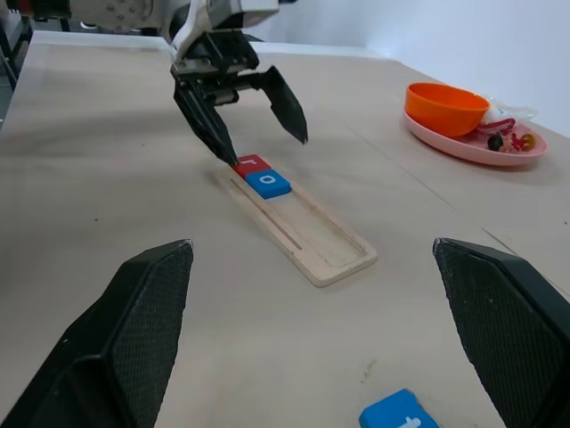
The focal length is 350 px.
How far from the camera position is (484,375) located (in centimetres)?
7.8

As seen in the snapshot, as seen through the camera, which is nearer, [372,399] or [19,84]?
[372,399]

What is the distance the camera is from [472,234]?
0.983ft

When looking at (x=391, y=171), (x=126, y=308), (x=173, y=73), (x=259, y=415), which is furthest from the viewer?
(x=391, y=171)

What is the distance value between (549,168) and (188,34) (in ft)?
1.48

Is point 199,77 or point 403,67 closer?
point 199,77

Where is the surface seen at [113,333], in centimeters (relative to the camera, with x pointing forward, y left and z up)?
(5.8, 2.8, -2.0)

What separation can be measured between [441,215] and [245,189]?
17.8cm

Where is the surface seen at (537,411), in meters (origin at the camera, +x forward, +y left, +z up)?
(0.063, -0.046, -0.036)

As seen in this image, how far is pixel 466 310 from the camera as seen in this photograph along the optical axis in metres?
0.09

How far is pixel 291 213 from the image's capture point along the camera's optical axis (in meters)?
0.29

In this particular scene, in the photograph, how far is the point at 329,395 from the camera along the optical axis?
172mm

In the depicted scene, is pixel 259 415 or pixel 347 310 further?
pixel 347 310

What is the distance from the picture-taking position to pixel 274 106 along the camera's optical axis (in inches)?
13.25

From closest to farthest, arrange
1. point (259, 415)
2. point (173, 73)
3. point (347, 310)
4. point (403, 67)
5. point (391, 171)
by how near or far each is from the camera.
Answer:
point (259, 415)
point (347, 310)
point (173, 73)
point (391, 171)
point (403, 67)

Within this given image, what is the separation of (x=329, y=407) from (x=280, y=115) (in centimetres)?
25.3

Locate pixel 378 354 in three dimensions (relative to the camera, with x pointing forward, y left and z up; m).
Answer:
(0.193, -0.053, -0.078)

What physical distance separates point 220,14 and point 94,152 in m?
0.18

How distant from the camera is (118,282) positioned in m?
0.07

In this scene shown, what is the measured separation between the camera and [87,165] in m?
0.31

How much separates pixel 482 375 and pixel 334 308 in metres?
0.14

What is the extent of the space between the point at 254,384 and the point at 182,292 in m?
0.10

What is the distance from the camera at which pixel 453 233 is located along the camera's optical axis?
11.69 inches
